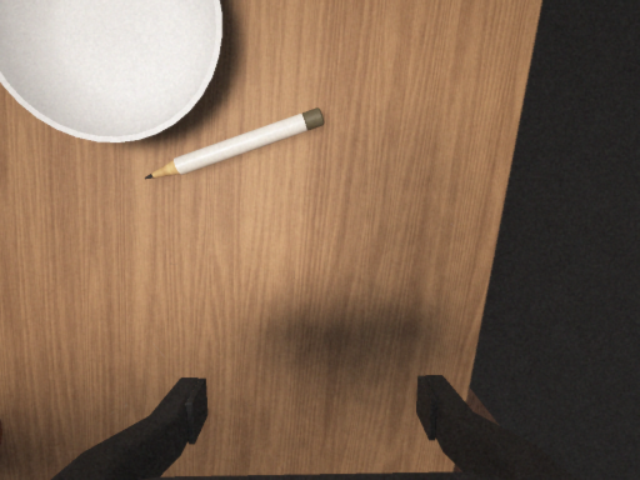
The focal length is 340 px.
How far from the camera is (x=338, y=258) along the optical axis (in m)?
0.23

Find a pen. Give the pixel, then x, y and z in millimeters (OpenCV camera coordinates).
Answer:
[241, 144], at (-47, -57, 204)

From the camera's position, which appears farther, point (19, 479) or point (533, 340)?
point (533, 340)

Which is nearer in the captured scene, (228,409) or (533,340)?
(228,409)

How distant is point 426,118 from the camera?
21.7cm

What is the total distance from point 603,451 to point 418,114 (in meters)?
0.58

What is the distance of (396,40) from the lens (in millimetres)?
208

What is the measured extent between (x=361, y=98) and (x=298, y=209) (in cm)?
8.0

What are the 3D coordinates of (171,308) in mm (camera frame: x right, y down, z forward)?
(-101, 46, 232)

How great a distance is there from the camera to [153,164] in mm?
214

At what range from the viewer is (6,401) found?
9.41 inches

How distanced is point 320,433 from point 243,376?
2.90 inches

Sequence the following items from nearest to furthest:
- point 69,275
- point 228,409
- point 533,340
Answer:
point 69,275
point 228,409
point 533,340

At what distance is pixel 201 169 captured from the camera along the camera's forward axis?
0.22m

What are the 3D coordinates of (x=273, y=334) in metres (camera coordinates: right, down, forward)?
(-0.033, 0.066, 0.239)

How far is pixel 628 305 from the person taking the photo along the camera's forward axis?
471mm

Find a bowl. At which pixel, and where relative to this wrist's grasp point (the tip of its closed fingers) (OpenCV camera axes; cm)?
[109, 63], offset (-12.0, -16.7, 5.9)

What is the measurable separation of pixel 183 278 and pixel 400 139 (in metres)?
0.17

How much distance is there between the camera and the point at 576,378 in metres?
0.55
